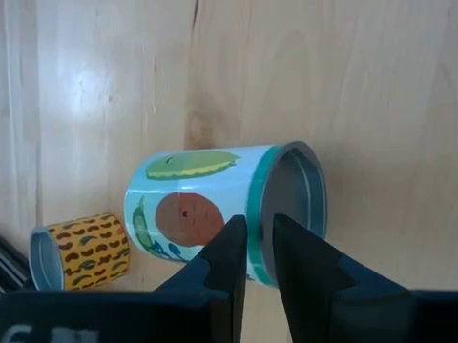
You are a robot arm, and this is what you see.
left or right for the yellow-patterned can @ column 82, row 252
left

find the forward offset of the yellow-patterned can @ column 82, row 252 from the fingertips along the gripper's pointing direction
approx. 4.3 inches

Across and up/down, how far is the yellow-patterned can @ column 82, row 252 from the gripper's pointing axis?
left: 4.9 inches and down: 3.3 inches

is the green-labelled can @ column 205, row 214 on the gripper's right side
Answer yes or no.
no

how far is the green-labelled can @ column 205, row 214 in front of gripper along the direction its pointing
approx. 0.5 inches

